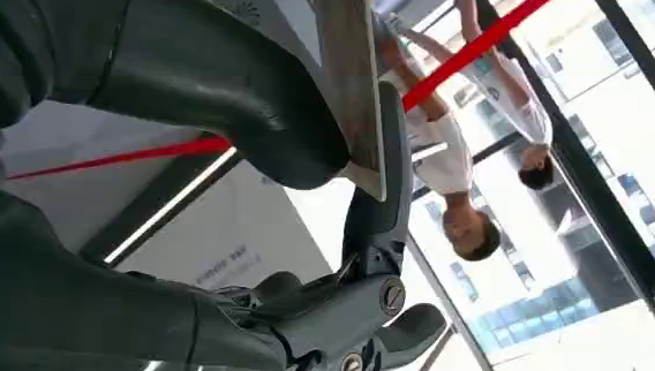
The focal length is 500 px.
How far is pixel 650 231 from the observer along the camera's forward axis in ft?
10.246

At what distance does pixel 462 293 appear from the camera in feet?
13.537

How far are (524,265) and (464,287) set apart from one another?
54.8cm

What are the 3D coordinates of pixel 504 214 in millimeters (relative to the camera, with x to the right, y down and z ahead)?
(1403, 234, 3881)

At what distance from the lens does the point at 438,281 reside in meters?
4.251

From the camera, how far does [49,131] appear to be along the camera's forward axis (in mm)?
2586

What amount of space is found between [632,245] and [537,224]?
70.2cm

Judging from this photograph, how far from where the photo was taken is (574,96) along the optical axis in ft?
11.001

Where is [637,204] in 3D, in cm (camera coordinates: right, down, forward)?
(203.8, 12.6, 316.3)

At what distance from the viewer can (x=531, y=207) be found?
12.297 ft

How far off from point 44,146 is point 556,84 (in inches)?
126.89

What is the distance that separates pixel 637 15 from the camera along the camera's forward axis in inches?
121.00

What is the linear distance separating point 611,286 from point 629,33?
173.1 cm

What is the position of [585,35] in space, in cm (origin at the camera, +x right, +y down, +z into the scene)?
(174.6, -102.0, 328.4)

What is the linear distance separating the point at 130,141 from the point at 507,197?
2.770m

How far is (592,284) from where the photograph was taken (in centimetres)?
351.2

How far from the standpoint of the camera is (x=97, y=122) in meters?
2.788
